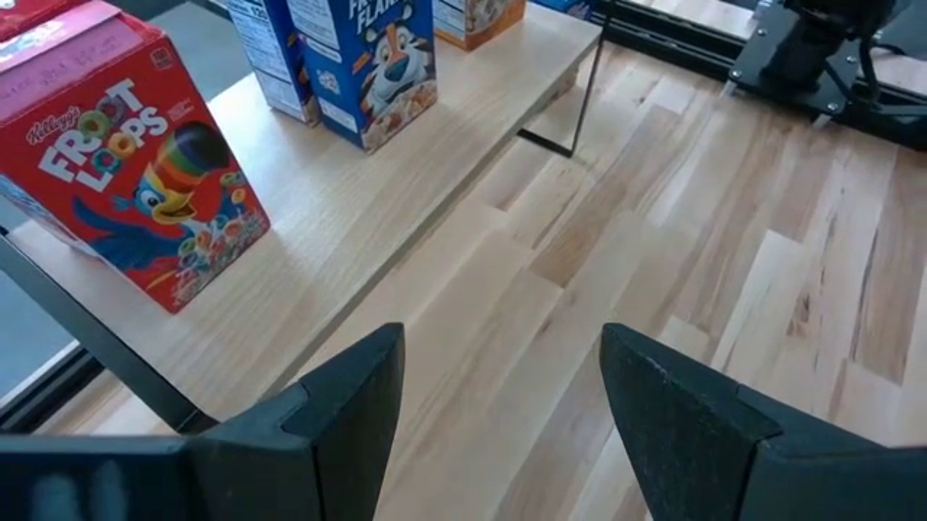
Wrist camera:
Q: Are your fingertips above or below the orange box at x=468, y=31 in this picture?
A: below
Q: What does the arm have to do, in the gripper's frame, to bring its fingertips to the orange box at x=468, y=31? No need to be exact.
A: left by 10 millimetres, then up by 101 millimetres, then forward by 299 millimetres
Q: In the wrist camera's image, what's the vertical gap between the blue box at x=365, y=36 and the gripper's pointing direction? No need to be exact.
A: up by 85 millimetres
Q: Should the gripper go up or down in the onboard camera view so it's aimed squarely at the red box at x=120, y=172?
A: up
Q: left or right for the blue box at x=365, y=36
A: left
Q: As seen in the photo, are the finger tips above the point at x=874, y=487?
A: yes
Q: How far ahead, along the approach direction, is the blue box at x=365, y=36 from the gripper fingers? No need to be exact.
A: 181 millimetres
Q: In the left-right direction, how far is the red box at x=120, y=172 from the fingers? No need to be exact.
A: left by 150 millimetres
